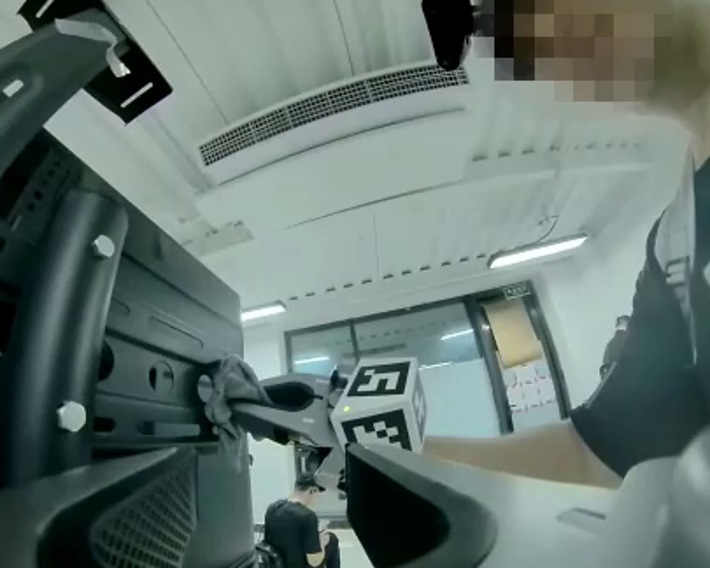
The estimated distance from the pole at pixel (65,353) to the spot at (205,372) is 0.19 m.
The estimated distance from the spot at (309,347) to the spot at (321,176) is 2.73 m.
The estimated distance from the spot at (333,234) to the spot at (81,326) is 2.47 m.
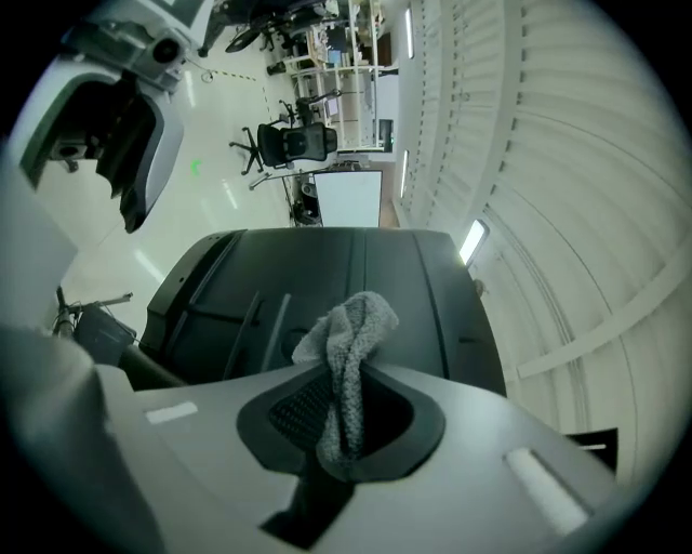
The estimated distance from the spot at (310,128) to the grey cloth at pixel (351,345) is 2.45 m.
The estimated distance from the spot at (336,369) to the spot at (383,293) is 0.17 m.
The estimated distance from the spot at (311,289) to the spot at (321,202) is 2.23 m.
